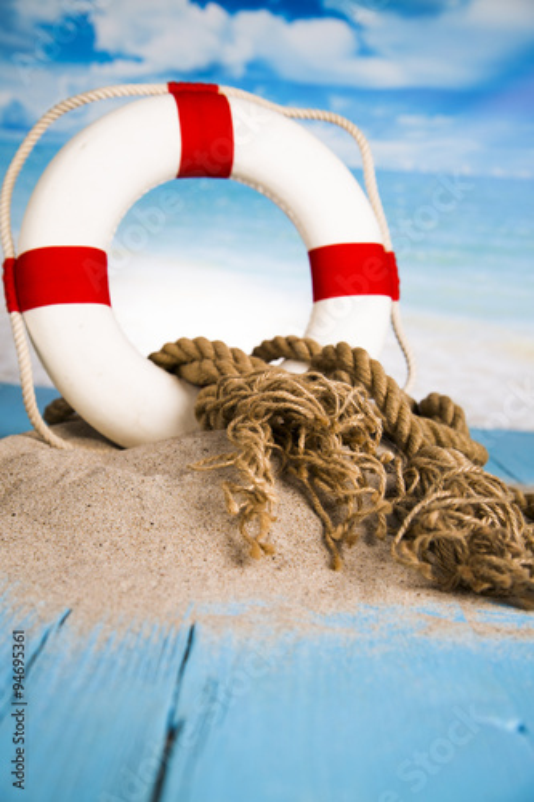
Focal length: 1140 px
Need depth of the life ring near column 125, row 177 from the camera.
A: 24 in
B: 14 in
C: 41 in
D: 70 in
A: 24 in
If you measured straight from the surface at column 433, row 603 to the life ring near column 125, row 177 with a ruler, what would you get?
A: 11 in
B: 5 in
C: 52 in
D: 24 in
A: 11 in
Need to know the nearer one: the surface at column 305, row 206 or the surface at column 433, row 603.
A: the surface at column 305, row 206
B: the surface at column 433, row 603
B: the surface at column 433, row 603
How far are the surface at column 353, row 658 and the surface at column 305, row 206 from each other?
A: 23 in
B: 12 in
B: 12 in
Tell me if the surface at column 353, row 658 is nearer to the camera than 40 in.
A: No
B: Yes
B: Yes
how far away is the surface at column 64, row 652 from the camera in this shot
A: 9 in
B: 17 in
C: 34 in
B: 17 in
